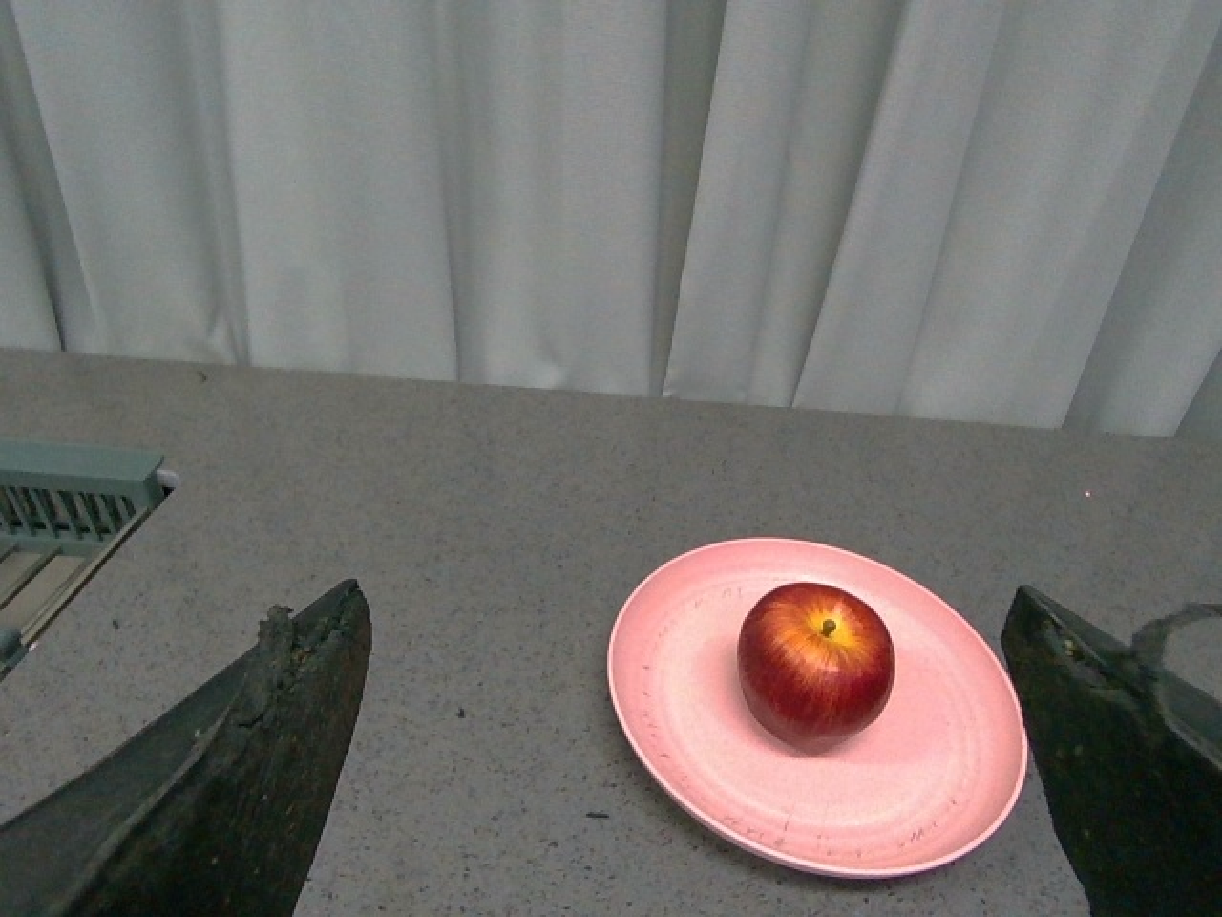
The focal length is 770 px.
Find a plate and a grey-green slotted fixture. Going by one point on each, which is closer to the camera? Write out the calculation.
Plate: pixel (669, 690), depth: about 42.8 cm
Grey-green slotted fixture: pixel (67, 505), depth: about 58.2 cm
Comparison: 42.8 < 58.2
Answer: plate
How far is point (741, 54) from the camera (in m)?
0.558
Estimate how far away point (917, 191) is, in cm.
60.8
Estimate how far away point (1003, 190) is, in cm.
61.9
